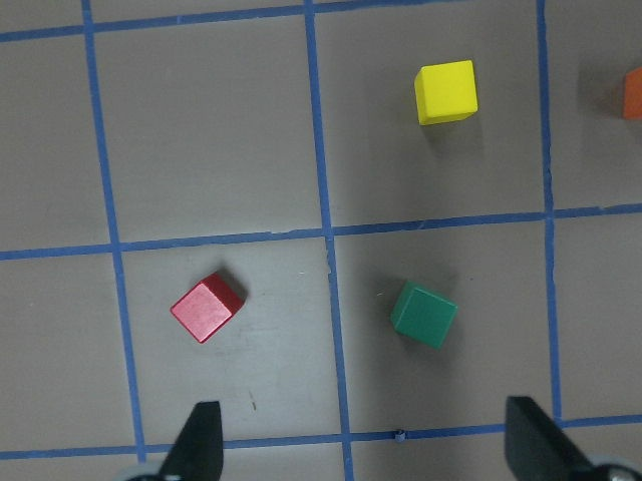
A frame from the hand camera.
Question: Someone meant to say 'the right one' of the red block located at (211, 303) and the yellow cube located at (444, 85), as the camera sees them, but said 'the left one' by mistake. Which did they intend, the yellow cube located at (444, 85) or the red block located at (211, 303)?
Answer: The yellow cube.

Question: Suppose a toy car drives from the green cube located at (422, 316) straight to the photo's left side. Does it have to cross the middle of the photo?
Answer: Yes.

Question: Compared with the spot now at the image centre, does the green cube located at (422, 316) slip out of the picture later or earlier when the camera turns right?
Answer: Later.

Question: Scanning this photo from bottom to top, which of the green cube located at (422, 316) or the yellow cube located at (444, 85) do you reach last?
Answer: The yellow cube.

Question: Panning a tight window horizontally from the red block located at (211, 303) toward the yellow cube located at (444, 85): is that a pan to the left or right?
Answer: Right.

